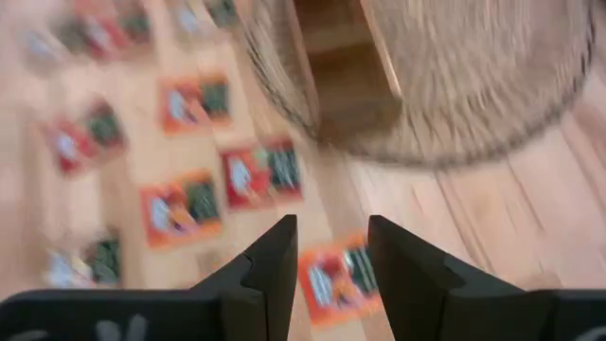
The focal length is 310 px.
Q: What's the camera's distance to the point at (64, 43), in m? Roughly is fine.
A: 0.37 m.
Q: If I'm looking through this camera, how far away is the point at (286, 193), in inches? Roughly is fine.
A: 12 in.
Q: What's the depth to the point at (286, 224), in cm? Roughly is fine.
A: 10 cm.
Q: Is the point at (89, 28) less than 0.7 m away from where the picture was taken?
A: Yes.
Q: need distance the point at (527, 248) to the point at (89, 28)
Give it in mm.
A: 537 mm.
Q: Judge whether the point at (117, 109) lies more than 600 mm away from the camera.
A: No.
